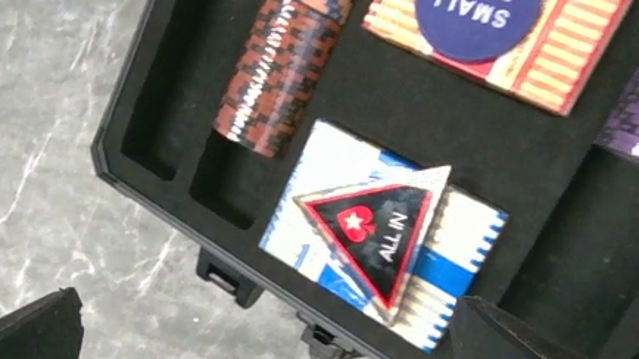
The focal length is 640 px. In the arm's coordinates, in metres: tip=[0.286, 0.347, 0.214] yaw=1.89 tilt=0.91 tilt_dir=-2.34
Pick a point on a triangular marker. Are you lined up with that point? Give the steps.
Triangular marker: at (370, 217)
Where the gripper would land if lowered straight down: (435, 247)
Error right in the picture ≈ -0.025 m
Error up in the picture ≈ 0.013 m
Picture right, in the arm's axes = (cos(yaw), sin(yaw)) = (cos(1.89), sin(1.89)) = (-0.314, 0.949)
Picture up, in the arm's axes = (-sin(yaw), cos(yaw)) = (-0.949, -0.314)
Move = error right × picture right + error up × picture up = -0.025 × (-0.314, 0.949) + 0.013 × (-0.949, -0.314) = (-0.004, -0.028) m
New position = tip + move = (0.286, 0.347) + (-0.004, -0.028) = (0.282, 0.319) m
Distance to move = √((-0.004)² + (-0.028)²) = 0.028 m
Lined up (within 0.02 m)? 0.028 ≥ 0.02, so no
